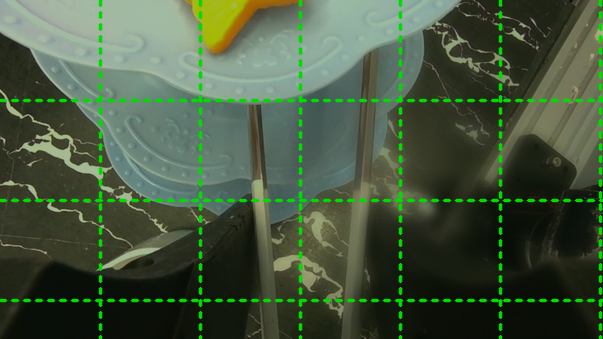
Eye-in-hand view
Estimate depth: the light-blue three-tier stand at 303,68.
8.4 centimeters.
